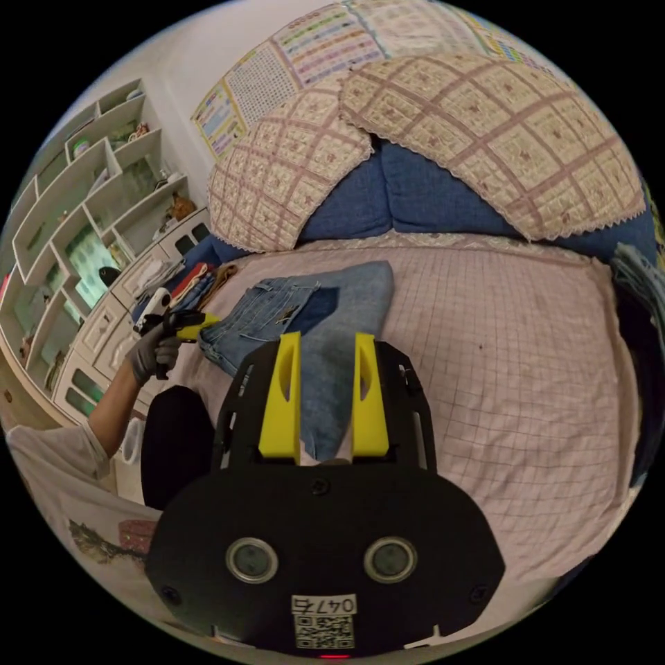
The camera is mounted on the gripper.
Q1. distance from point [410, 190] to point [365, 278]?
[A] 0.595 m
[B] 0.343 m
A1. [B] 0.343 m

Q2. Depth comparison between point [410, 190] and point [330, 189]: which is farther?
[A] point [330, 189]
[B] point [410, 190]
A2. [A] point [330, 189]

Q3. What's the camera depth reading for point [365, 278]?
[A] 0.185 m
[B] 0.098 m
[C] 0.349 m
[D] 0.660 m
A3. [C] 0.349 m

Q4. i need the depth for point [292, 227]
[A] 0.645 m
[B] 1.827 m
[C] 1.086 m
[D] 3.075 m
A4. [A] 0.645 m

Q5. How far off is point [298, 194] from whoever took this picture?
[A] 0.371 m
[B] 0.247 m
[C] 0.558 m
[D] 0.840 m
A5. [C] 0.558 m

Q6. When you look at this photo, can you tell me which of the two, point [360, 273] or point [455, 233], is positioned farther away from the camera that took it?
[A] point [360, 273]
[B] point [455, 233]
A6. [B] point [455, 233]

